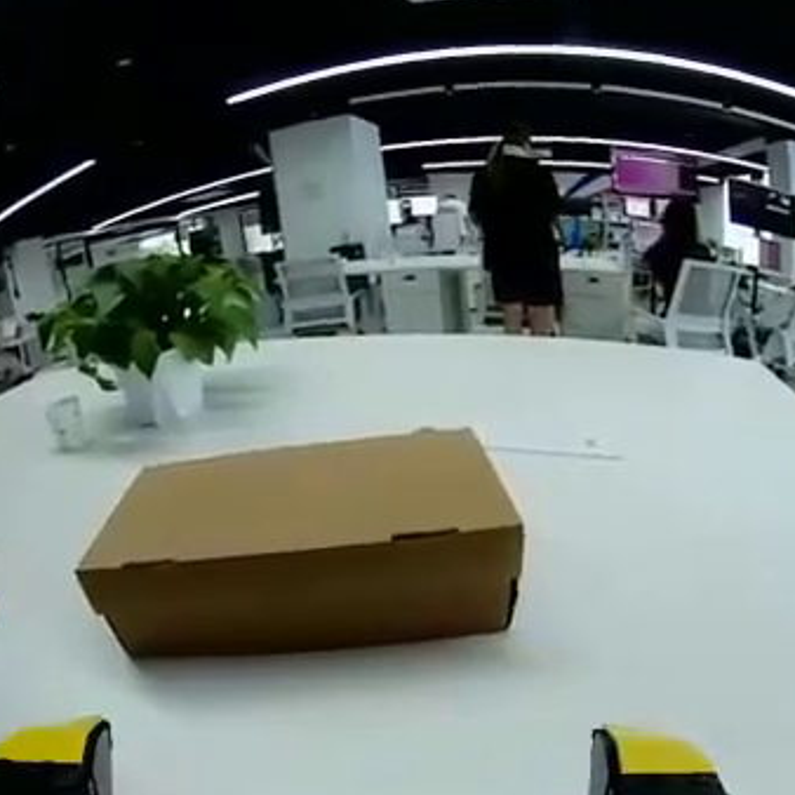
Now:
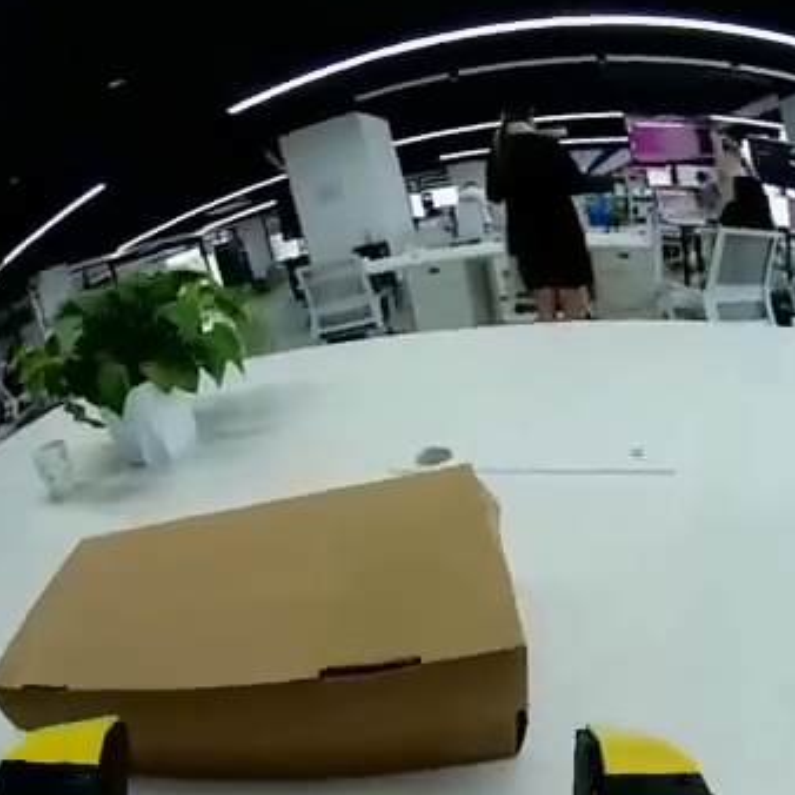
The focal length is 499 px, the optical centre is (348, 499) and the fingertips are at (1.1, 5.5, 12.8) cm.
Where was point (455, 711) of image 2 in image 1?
[464, 579]
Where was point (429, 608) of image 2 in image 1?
[454, 505]
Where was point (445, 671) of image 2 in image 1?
[466, 542]
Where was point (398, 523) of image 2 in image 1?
[423, 458]
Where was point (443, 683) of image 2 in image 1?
[465, 551]
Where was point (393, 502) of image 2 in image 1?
[414, 446]
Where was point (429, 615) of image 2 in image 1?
[455, 508]
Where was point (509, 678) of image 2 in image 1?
[506, 553]
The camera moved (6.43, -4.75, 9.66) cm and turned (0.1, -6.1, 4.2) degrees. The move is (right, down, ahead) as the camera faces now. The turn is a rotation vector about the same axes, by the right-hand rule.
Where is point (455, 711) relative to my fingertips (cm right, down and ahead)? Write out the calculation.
Match in image 1: (464, 579)
Lens distortion: too large to triangulate
Estimated depth ≈ 19.3 cm
Right of the camera ≈ 4.5 cm
Down from the camera ≈ 8.9 cm
Offset = (right, down, depth) − fingertips = (4.5, 8.9, 19.3) − (1.1, 5.5, 12.8) = (3.4, 3.4, 6.5) cm
Between the fingers? no
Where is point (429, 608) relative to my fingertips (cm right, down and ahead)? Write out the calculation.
Match in image 1: (454, 505)
Lens distortion: small
Corrected for the turn = (454, 505) rotated by (-0.1, 6.1, -4.2) degrees = (511, 496)
Shift in y = 496 − 608 = -112 px
Pixels from centre = 496 − 499 = -3 px
Depth = (focal length × move down − pixels from centre × move ahead) / shift = (499 × (-4.75) − (-3) × 9.66) / (-112) = (-2370.25 − (-28.98)) / (-112) = -2341.27 / (-112) = 20.9 cm
Right of the camera ≈ 3.5 cm
Down from the camera ≈ 4.7 cm
Offset = (right, down, depth) − fingertips = (3.5, 4.7, 20.9) − (1.1, 5.5, 12.8) = (2.4, -0.8, 8.1) cm
Between the fingers? no
